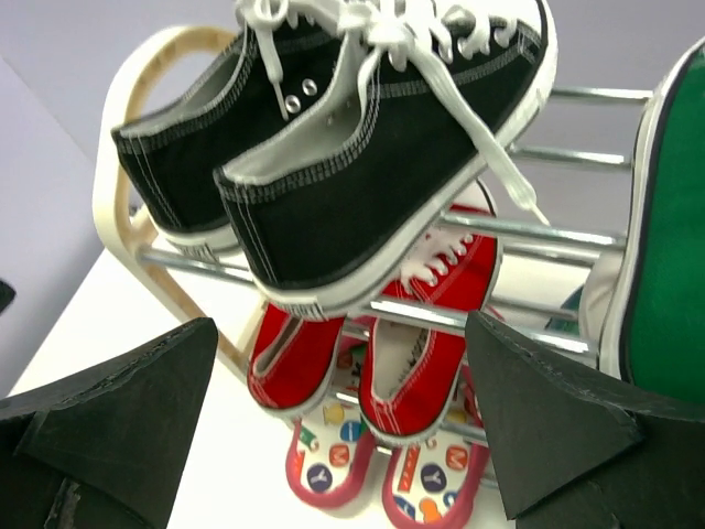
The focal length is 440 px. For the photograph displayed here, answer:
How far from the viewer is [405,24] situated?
0.592 feet

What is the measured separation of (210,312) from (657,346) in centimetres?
59.1

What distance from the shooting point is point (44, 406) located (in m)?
0.074

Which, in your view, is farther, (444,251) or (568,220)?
(568,220)

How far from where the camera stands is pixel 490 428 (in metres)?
0.123

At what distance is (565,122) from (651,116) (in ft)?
0.965

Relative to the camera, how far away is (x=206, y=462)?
20.34 inches

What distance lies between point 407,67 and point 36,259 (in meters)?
0.703

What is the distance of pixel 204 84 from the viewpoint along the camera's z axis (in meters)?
0.204

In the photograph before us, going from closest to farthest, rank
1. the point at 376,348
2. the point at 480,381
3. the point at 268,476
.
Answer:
the point at 480,381
the point at 376,348
the point at 268,476

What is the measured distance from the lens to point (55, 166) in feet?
2.212

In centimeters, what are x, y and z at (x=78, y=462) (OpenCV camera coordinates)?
(-4.9, 3.4, 7.6)

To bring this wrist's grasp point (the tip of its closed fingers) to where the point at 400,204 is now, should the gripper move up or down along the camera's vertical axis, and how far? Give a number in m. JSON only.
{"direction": "up", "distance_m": 0.047}

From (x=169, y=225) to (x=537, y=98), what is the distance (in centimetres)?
19.5

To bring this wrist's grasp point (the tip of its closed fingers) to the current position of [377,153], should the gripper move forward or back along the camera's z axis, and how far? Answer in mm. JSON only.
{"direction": "forward", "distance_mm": 29}

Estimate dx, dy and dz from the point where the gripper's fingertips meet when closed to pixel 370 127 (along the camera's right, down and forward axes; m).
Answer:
(0.012, -0.076, 0.026)

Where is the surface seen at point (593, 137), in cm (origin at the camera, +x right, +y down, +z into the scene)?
(26.8, -14.7, 48.5)

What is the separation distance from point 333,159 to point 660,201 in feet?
0.432

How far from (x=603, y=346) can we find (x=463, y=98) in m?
0.123

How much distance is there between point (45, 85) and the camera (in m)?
0.614

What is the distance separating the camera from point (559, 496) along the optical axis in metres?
0.082

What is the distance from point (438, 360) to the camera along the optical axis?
0.291 meters

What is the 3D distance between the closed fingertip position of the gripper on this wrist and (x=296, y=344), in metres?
0.160

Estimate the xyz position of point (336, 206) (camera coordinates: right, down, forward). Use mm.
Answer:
(-7, -24, 173)

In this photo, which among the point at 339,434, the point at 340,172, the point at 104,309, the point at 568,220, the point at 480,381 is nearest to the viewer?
the point at 480,381

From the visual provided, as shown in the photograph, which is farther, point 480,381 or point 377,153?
point 377,153

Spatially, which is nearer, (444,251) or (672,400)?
(672,400)
